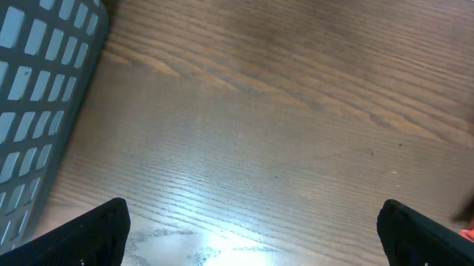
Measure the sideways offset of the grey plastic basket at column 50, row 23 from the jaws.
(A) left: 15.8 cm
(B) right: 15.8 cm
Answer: A
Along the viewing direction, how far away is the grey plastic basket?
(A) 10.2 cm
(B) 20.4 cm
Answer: B
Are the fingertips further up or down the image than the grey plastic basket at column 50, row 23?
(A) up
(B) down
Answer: B
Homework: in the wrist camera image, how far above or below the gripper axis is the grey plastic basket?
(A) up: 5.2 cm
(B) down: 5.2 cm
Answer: A
